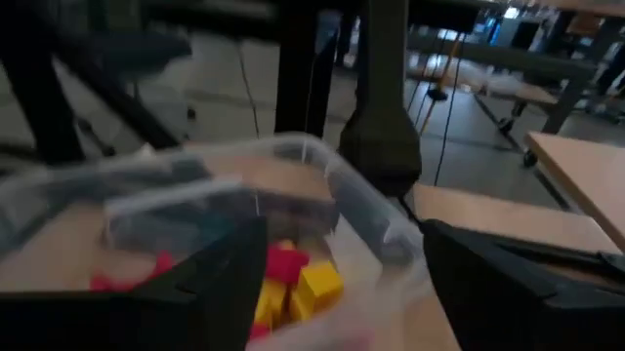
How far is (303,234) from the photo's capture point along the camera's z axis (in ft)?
1.089

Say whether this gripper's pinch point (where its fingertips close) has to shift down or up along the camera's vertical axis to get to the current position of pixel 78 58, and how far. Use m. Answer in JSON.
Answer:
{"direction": "up", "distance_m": 0.135}

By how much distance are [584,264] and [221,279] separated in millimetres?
496

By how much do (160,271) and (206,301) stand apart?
0.236m

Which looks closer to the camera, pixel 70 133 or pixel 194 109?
pixel 70 133

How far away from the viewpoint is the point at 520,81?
7.040 ft

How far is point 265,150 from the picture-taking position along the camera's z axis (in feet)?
0.938

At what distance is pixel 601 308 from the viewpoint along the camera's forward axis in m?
0.047

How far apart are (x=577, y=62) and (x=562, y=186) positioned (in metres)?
1.624

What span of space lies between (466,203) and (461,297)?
1.510ft

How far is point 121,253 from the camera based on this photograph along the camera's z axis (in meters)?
0.338

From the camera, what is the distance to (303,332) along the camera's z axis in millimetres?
148

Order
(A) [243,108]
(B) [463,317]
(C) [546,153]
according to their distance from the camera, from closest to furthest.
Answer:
(B) [463,317]
(C) [546,153]
(A) [243,108]

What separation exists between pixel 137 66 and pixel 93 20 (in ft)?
0.990

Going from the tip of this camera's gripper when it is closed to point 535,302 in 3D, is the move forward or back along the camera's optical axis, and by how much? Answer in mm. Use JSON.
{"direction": "back", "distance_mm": 51}

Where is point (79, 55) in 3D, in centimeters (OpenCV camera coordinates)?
(-23.1, -12.0, 30.9)

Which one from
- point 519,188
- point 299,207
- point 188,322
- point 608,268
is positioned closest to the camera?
point 188,322

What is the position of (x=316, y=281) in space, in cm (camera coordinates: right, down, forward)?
(0.3, 9.2, 27.9)

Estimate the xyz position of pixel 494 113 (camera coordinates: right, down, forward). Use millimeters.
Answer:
(1581, -552, 2756)

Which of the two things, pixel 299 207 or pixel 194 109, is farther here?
pixel 194 109

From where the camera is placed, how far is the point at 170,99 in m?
2.188

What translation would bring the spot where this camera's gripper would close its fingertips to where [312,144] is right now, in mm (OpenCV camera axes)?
(-12, -47, 180)

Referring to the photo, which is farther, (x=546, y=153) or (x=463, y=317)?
(x=546, y=153)

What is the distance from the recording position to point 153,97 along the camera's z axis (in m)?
2.198

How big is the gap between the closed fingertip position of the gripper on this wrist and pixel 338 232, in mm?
179

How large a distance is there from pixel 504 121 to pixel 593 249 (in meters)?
2.356

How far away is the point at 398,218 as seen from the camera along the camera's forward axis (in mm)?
228
